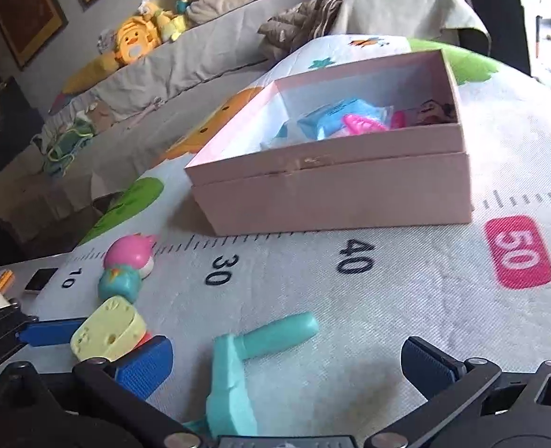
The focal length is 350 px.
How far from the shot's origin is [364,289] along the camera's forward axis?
0.194m

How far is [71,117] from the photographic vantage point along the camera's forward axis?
1852mm

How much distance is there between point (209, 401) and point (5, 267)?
120.9 centimetres

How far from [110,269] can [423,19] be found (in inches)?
30.79

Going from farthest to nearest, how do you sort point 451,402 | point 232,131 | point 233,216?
1. point 232,131
2. point 233,216
3. point 451,402

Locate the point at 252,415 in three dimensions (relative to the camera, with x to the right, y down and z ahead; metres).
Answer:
(-0.012, 0.091, 0.151)

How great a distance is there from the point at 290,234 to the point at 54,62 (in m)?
2.497

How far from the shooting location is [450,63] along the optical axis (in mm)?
429

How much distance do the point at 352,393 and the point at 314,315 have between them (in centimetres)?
5.5

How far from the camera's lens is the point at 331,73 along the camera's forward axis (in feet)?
1.160

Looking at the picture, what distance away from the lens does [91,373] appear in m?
0.076

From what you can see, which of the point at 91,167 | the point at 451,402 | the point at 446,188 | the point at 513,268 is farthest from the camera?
the point at 91,167

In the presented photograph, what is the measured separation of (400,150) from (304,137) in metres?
0.133

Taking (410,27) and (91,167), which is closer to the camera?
(410,27)

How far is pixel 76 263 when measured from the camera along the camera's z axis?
361 mm

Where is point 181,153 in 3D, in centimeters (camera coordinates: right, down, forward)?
(-13.7, -10.5, 49.9)

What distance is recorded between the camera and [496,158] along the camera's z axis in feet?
0.777

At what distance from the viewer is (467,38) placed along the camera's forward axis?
0.620 meters

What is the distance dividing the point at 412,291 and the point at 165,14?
1.860 m

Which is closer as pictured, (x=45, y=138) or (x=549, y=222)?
(x=549, y=222)

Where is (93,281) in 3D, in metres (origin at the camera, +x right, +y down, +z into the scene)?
(-0.184, 0.054, 0.317)

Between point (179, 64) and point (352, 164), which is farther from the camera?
point (179, 64)

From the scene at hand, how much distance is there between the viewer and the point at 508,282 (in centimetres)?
15.5
